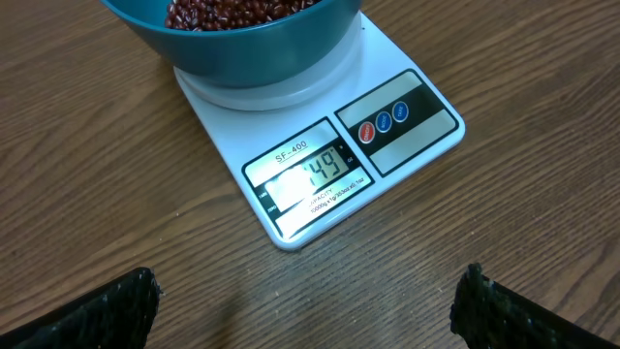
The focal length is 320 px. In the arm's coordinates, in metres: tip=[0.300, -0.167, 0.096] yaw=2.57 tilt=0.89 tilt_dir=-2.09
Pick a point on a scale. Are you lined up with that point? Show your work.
Scale: pixel (325, 135)
Spot straight below the gripper: (320, 304)
Gap right in the picture ≈ 0.005 m
Gap up in the picture ≈ 0.104 m
Picture right, in the arm's axes = (cos(yaw), sin(yaw)) = (cos(2.57), sin(2.57)) = (-0.841, 0.541)
Picture up, in the arm's axes = (-sin(yaw), cos(yaw)) = (-0.541, -0.841)
Move = gap right · picture right + gap up · picture up = 0.005 · (-0.841, 0.541) + 0.104 · (-0.541, -0.841) = (-0.060, -0.085) m
Target = tip + move = (0.300, -0.167) + (-0.060, -0.085) = (0.240, -0.252) m
Length of the move = √((-0.060)² + (-0.085)²) = 0.104 m
Lined up (within 0.02 m)? 0.104 ≥ 0.02, so no
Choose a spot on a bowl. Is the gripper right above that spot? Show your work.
Bowl: pixel (248, 57)
Spot straight below the gripper: (320, 304)
Gap right in the picture ≈ -0.033 m
Gap up in the picture ≈ 0.112 m
Picture right, in the arm's axes = (cos(yaw), sin(yaw)) = (cos(2.57), sin(2.57)) = (-0.841, 0.541)
Picture up, in the arm's axes = (-sin(yaw), cos(yaw)) = (-0.541, -0.841)
Move = gap right · picture right + gap up · picture up = -0.033 · (-0.841, 0.541) + 0.112 · (-0.541, -0.841) = (-0.033, -0.112) m
Target = tip + move = (0.300, -0.167) + (-0.033, -0.112) = (0.267, -0.279) m
Length of the move = √((-0.033)² + (-0.112)²) = 0.117 m
Lined up (within 0.02 m)? 0.117 ≥ 0.02, so no
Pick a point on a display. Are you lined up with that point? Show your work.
Display: pixel (306, 177)
Spot straight below the gripper: (320, 304)
Gap right in the picture ≈ -0.008 m
Gap up in the picture ≈ 0.075 m
Picture right, in the arm's axes = (cos(yaw), sin(yaw)) = (cos(2.57), sin(2.57)) = (-0.841, 0.541)
Picture up, in the arm's axes = (-sin(yaw), cos(yaw)) = (-0.541, -0.841)
Move = gap right · picture right + gap up · picture up = -0.008 · (-0.841, 0.541) + 0.075 · (-0.541, -0.841) = (-0.034, -0.067) m
Target = tip + move = (0.300, -0.167) + (-0.034, -0.067) = (0.266, -0.234) m
Length of the move = √((-0.034)² + (-0.067)²) = 0.075 m
Lined up (within 0.02 m)? 0.075 ≥ 0.02, so no
